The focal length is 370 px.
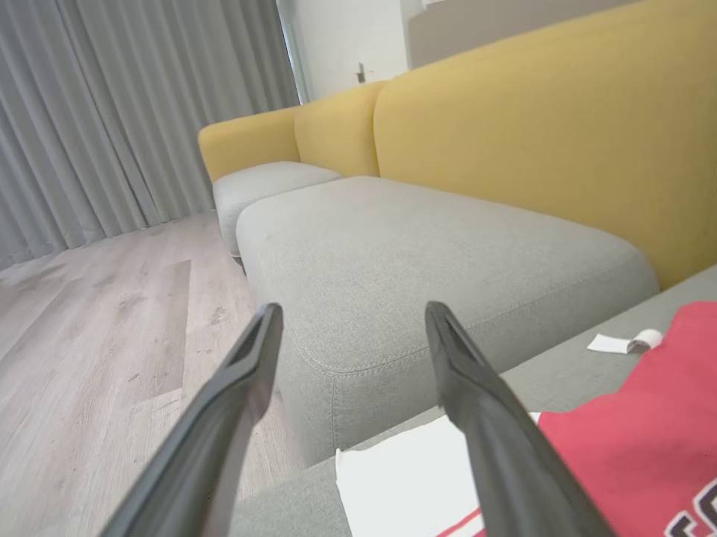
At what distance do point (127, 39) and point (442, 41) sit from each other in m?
2.519

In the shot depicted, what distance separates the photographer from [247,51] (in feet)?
9.749

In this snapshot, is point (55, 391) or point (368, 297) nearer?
point (368, 297)

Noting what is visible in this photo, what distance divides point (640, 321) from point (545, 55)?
57.1 centimetres

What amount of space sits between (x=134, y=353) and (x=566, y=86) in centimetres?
135.7

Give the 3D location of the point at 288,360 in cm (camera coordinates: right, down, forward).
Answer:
(-9.4, 12.6, 48.9)

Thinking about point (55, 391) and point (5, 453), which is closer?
point (5, 453)

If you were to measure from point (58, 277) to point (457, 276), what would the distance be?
2567 mm

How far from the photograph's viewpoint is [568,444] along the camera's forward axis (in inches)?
8.31

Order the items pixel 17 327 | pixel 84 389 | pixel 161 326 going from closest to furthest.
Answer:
pixel 84 389 < pixel 161 326 < pixel 17 327

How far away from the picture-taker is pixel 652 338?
0.301 m

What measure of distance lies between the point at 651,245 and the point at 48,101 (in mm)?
3567

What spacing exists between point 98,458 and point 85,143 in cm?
280.6

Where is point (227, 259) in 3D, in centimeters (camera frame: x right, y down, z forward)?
(-66.8, -4.7, 185.7)

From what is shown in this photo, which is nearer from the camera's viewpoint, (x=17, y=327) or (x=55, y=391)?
(x=55, y=391)

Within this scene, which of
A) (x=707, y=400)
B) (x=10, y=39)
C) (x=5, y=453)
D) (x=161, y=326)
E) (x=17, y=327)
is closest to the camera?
(x=707, y=400)

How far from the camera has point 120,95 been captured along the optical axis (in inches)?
107.41

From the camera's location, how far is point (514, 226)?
649 mm

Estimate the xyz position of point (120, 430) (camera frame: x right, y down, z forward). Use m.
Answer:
(-0.575, 0.393, 0.841)

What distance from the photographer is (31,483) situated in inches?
28.60

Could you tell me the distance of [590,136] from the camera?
63.7cm

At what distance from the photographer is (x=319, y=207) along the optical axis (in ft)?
3.244

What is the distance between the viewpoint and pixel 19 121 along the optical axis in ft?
8.309
